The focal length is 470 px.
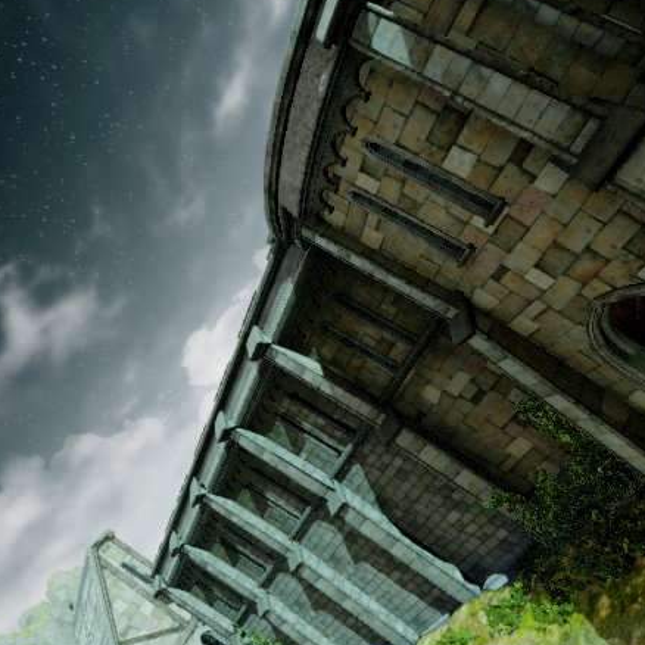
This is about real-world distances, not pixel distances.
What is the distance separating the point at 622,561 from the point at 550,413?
11.1 feet

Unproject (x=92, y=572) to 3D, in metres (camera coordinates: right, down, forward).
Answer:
(-10.81, 11.70, 20.32)

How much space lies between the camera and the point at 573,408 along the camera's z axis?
9.56m

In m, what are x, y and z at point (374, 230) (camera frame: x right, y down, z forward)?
(1.03, -1.80, 9.88)

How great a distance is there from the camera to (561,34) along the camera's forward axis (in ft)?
23.8

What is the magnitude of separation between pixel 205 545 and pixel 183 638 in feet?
16.3

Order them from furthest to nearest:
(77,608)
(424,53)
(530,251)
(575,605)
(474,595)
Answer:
1. (77,608)
2. (474,595)
3. (575,605)
4. (530,251)
5. (424,53)

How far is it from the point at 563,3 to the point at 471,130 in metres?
1.75

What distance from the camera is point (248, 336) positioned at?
14.0 meters

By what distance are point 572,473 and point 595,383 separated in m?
3.21

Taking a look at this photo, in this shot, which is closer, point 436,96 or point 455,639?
point 436,96

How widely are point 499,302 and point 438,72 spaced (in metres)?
4.22

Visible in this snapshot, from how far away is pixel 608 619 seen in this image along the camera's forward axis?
8984mm

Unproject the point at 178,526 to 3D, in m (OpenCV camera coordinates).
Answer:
(-6.09, 8.66, 18.78)

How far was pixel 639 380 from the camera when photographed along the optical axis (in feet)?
28.7

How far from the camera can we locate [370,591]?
1592 centimetres

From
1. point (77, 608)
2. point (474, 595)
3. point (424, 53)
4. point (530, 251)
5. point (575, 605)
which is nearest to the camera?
point (424, 53)

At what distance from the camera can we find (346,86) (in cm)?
826

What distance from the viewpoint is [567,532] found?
1127 cm

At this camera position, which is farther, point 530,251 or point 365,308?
point 365,308

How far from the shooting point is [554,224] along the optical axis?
802 cm

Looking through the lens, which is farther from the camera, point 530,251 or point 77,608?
point 77,608

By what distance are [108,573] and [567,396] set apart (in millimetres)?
21339
